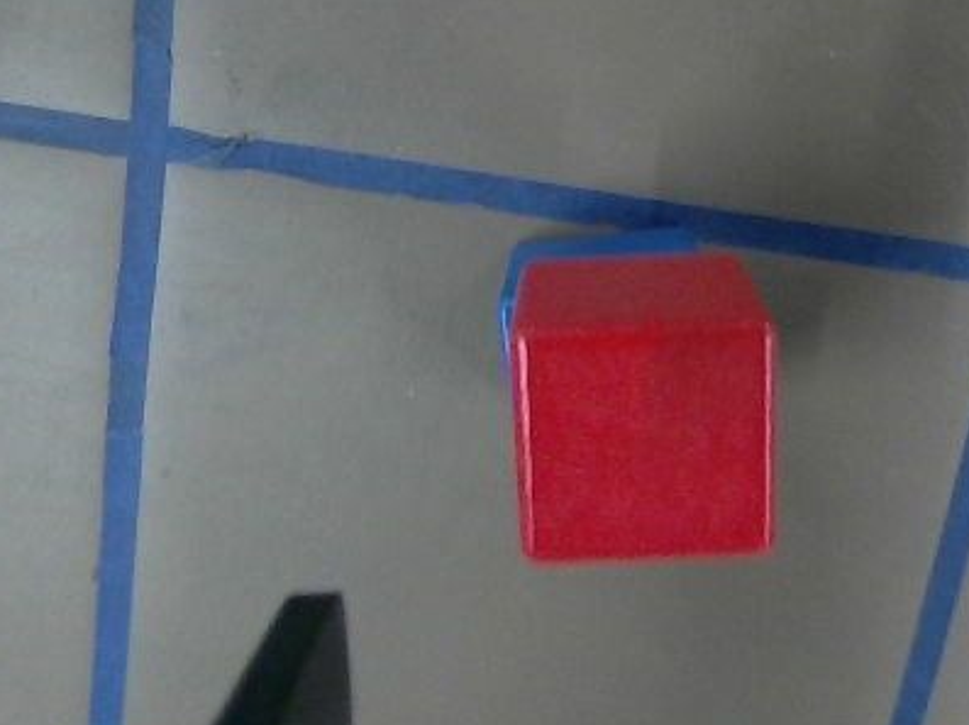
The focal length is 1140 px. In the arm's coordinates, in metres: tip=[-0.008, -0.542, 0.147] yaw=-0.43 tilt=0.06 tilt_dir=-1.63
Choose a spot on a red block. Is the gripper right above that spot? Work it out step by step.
Red block: pixel (640, 357)
Going straight down, the gripper lands at: (657, 465)
Gap right in the image ≈ -0.002 m
Gap up in the image ≈ 0.022 m
Image right, in the arm's axes = (cos(yaw), sin(yaw)) = (cos(-0.43), sin(-0.43)) = (0.909, -0.417)
Image up, in the arm's axes = (-sin(yaw), cos(yaw)) = (0.417, 0.909)
Move = gap right · image right + gap up · image up = -0.002 · (0.909, -0.417) + 0.022 · (0.417, 0.909) = (0.007, 0.021) m
Target = tip + move = (-0.008, -0.542) + (0.007, 0.021) = (-0.001, -0.521) m
Length of the move = √(0.007² + 0.021²) = 0.022 m
Lined up (within 0.02 m)? 0.022 ≥ 0.02, so no
